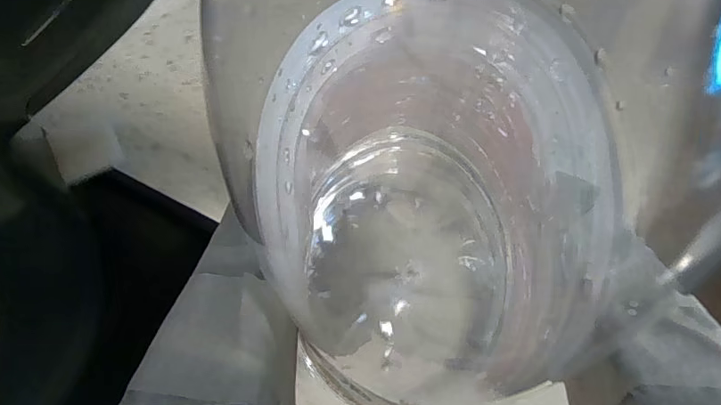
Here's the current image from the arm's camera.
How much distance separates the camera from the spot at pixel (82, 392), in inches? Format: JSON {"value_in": 7.9}
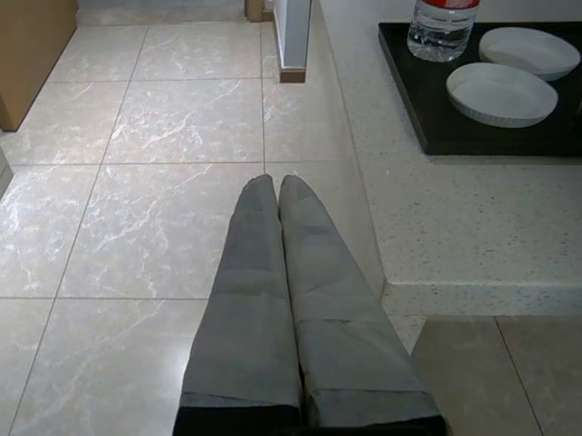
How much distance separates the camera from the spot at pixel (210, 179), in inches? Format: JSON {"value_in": 69.7}
